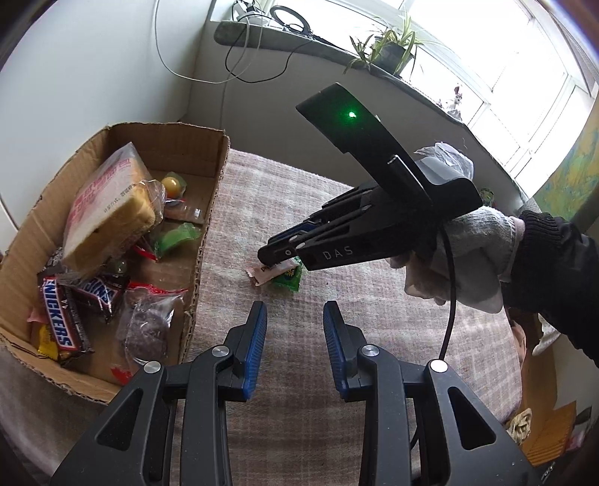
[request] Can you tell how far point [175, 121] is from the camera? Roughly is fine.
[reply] 54cm
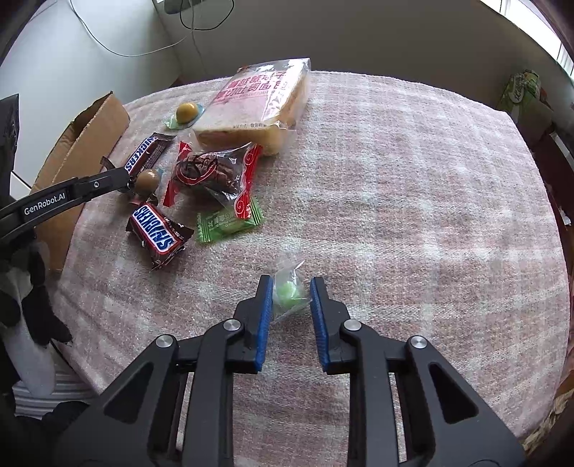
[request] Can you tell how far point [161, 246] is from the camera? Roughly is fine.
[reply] 13cm
